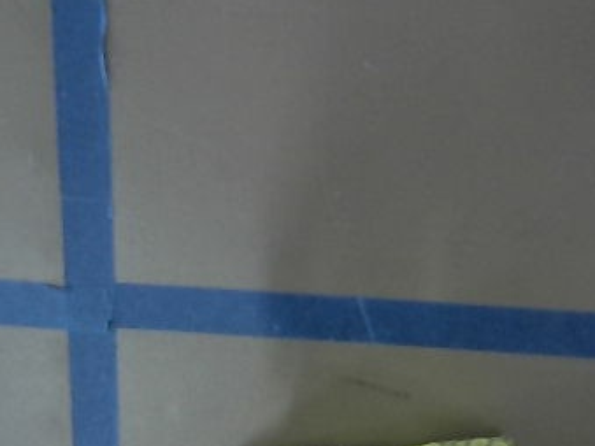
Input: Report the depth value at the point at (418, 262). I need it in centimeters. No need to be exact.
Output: Roughly 16 cm from the viewpoint.
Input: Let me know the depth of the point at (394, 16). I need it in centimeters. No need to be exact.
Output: Maybe 15 cm.
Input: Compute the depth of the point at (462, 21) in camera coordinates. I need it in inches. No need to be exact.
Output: Looks like 6 in.
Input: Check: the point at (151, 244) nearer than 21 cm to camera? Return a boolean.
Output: true
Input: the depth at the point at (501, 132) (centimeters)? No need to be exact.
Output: 15 cm.
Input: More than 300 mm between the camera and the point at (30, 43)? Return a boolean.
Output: false
